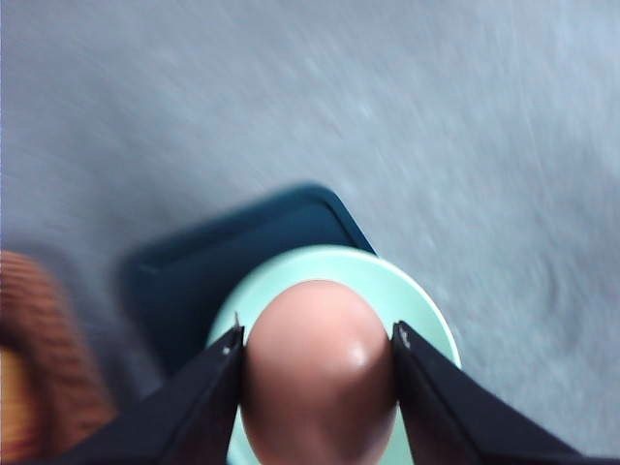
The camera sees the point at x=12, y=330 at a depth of 0.206 m.
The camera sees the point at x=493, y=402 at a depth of 0.085 m.
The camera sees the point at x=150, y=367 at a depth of 0.264 m.
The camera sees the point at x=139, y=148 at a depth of 0.333 m.
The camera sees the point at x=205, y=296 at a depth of 0.289 m.
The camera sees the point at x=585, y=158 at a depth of 0.445 m.
